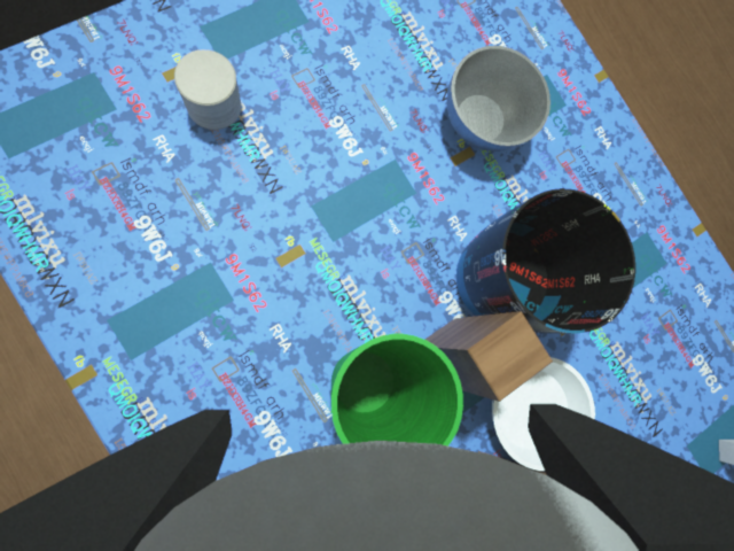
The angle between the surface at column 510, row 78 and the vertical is 24°.
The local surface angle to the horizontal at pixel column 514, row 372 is 0°.
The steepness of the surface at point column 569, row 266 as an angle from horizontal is 84°.
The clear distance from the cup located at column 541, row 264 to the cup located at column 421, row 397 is 6.1 cm.
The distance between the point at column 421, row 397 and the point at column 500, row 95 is 26.4 cm.
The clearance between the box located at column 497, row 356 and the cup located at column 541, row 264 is 0.7 cm.
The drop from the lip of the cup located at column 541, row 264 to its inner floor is 9.0 cm.
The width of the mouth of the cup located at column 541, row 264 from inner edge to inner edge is 8.9 cm.
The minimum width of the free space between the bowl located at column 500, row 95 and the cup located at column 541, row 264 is 5.2 cm.
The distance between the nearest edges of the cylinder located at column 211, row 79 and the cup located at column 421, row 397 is 19.3 cm.
